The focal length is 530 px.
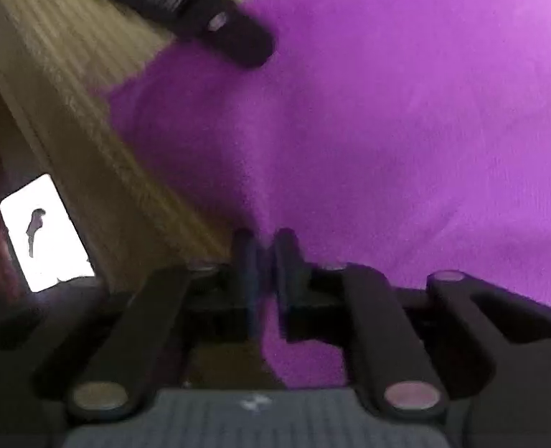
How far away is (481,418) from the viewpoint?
58 millimetres

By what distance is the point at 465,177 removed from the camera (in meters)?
0.144

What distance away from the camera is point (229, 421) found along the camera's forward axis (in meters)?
0.060

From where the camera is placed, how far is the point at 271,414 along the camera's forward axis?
2.42 inches

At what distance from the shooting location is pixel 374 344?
0.075 meters

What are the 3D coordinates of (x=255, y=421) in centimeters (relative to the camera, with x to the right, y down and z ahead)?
(-0.2, 2.4, 6.1)

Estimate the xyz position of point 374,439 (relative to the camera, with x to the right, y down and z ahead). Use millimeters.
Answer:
(11, 25, 58)

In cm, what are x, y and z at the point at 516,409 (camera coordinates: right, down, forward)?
(3.0, 2.4, 5.9)

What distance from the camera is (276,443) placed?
5.8 cm

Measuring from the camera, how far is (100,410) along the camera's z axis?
6.1cm

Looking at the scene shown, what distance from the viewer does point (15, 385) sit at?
0.205ft

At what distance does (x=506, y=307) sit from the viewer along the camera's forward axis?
86 mm
